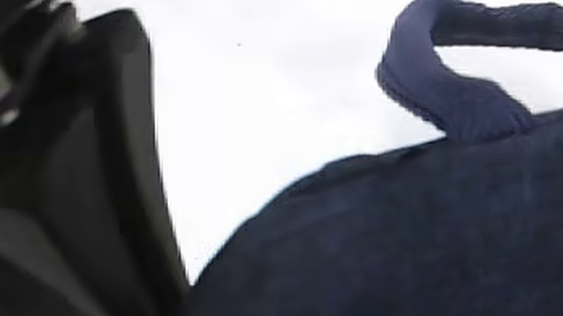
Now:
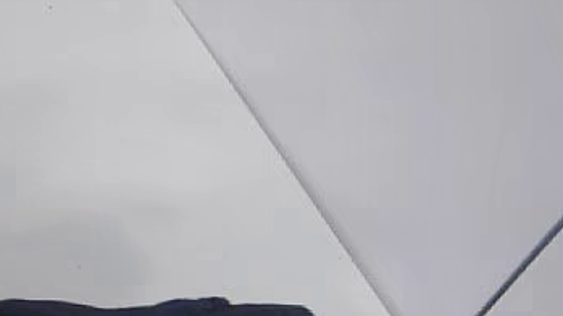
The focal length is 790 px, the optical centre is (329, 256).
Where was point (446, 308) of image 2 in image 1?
out of view
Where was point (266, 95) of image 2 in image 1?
out of view
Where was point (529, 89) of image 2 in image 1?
out of view
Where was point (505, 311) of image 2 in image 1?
out of view
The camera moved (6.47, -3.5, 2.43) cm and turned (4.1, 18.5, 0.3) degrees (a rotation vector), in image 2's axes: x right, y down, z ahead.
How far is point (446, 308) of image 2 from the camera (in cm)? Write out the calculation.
Match in image 1: out of view, so can't triangulate
Estimated depth ≈ 44.1 cm
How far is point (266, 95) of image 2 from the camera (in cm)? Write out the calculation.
Match in image 1: out of view, so can't triangulate
Estimated depth ≈ 53.8 cm
